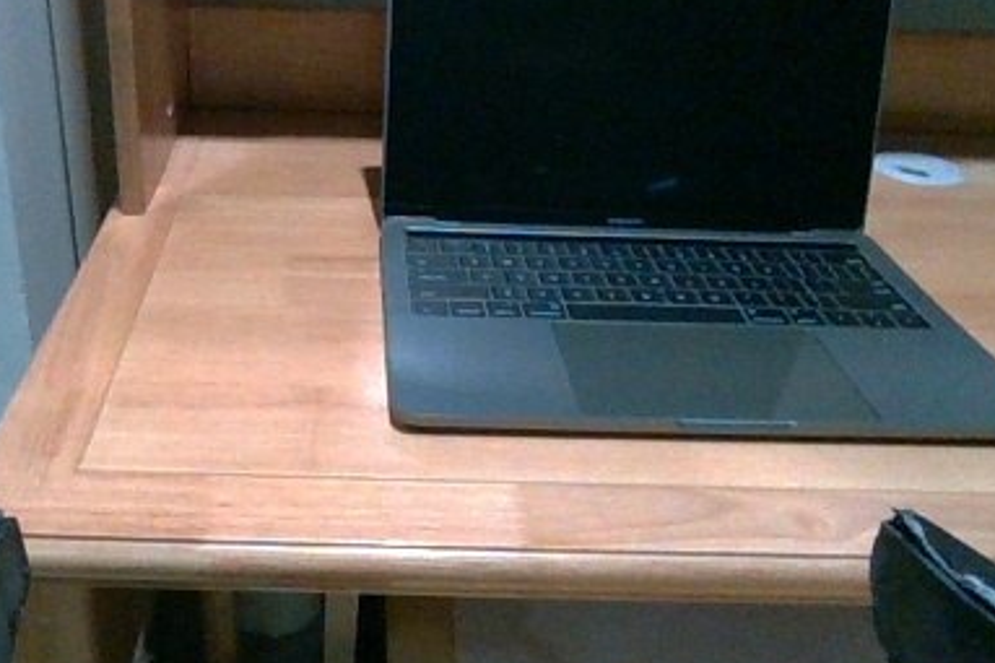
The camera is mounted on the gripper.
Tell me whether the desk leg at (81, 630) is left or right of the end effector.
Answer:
left
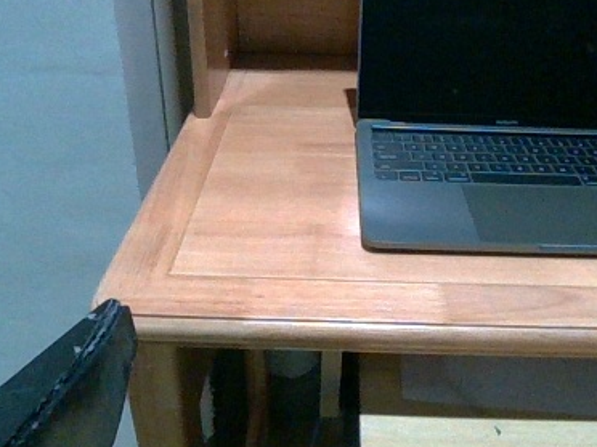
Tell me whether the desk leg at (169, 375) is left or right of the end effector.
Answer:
left
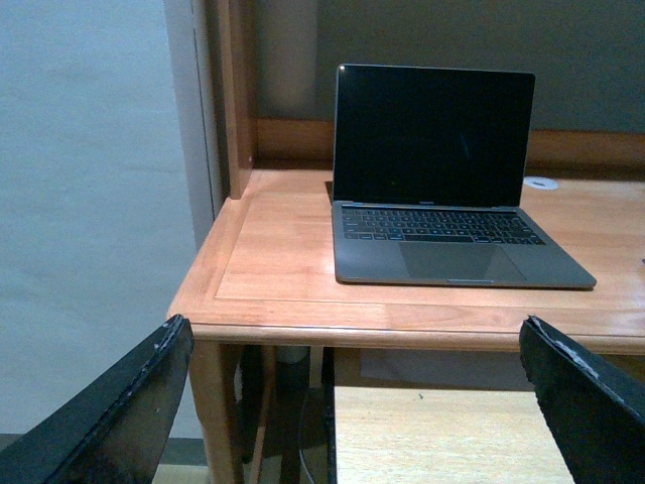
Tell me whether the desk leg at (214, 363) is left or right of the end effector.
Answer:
left
